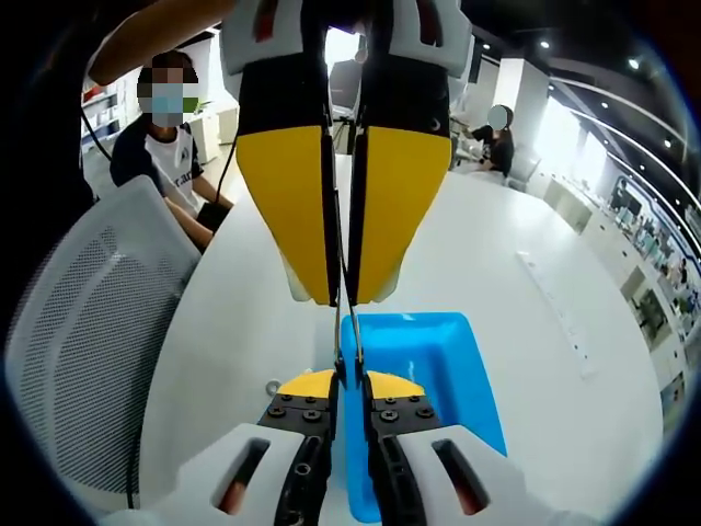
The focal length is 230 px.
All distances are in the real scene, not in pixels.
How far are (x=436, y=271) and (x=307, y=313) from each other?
0.639 ft

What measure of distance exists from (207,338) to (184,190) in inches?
27.98

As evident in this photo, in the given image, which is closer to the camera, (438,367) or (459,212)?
(438,367)

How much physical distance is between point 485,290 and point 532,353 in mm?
122

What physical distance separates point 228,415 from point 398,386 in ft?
0.547

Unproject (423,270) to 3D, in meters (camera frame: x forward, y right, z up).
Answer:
(0.323, 0.101, -0.003)

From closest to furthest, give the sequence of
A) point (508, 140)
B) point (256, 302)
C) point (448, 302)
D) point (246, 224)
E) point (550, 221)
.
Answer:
point (256, 302) → point (448, 302) → point (246, 224) → point (550, 221) → point (508, 140)

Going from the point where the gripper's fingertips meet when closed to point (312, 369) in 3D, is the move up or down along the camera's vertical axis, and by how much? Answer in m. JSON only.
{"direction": "down", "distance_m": 0.035}

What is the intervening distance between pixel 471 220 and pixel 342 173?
33.4cm

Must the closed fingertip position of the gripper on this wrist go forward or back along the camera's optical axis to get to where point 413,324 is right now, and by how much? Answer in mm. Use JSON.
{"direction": "forward", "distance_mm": 75}

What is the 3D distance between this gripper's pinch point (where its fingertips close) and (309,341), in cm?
11.1

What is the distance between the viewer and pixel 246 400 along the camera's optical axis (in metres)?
0.168

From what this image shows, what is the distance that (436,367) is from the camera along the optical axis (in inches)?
8.38

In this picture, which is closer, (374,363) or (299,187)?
(299,187)

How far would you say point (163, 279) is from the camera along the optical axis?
227mm

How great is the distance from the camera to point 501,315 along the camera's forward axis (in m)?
0.276

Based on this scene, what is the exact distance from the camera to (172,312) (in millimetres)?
234

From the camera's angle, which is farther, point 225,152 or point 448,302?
point 225,152

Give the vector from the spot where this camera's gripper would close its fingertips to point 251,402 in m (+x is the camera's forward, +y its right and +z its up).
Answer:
(0.043, -0.095, -0.059)

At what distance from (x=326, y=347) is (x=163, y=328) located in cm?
21.4

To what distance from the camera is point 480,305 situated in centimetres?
28.6

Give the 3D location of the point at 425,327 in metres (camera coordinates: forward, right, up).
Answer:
(0.204, 0.067, -0.055)

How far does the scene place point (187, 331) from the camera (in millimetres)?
204

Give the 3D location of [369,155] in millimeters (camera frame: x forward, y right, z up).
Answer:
(48, 4, 25)

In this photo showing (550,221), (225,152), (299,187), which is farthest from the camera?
(225,152)

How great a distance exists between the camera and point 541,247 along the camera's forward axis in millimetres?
444

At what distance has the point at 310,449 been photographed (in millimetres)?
52
